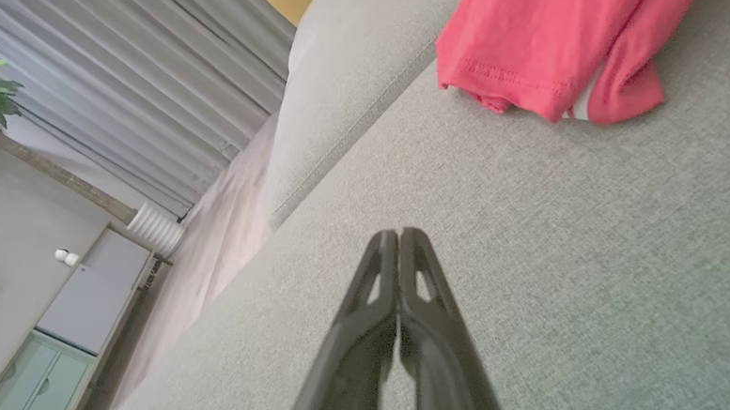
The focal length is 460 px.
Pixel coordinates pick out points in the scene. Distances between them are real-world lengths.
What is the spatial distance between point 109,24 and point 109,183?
49.24 inches

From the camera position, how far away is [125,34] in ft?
11.77

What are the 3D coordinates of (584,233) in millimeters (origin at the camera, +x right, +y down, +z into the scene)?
(89, 11, 181)

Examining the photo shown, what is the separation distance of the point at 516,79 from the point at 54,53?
429.2cm

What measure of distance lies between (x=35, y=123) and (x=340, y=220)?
14.472 feet

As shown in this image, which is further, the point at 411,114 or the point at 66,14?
the point at 66,14

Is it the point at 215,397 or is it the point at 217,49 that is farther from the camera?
the point at 217,49

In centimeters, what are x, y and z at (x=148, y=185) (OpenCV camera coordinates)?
(-189.9, -17.5, 418.0)

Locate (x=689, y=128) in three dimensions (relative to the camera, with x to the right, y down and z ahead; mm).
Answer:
(127, -30, 172)

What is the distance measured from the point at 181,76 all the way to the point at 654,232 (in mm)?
4072

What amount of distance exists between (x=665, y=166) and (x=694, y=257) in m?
0.04

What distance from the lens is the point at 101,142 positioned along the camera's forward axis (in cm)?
395.9

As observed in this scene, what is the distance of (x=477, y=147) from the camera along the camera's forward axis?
26.9 cm

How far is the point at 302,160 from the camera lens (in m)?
0.73

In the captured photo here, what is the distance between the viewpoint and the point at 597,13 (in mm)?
197

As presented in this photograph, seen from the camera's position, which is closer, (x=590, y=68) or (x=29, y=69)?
(x=590, y=68)

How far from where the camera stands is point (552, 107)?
0.664 feet

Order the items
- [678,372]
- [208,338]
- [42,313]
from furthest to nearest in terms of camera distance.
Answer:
[42,313] → [208,338] → [678,372]

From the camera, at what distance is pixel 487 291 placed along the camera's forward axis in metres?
0.20

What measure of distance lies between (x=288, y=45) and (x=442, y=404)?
3938 millimetres

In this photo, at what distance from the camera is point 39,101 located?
3764 millimetres

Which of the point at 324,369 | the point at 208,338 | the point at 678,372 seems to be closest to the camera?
the point at 324,369

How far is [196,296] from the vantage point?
7.357 ft
